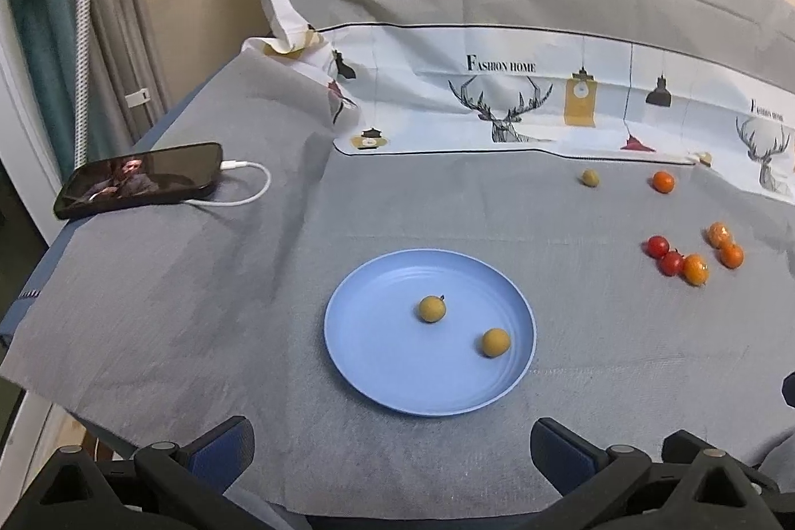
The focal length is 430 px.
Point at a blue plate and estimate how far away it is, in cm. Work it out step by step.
Pixel: (373, 377)
Opposite edges: (324, 333), (535, 333)
Span in pixels = 535 - 324 = 211 px
Real span ≈ 20.0 cm
Depth = focal length · real span / span in pixels = 430 · 20.0 / 211 = 40.8 cm
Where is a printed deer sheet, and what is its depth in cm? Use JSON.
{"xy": [522, 102], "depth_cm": 68.2}
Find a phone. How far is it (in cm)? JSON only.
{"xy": [142, 180], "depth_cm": 31.0}
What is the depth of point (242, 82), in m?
0.427
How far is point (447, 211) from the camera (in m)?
0.549
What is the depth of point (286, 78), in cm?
46.2
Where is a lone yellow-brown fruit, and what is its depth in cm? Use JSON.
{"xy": [589, 178], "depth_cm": 58.0}
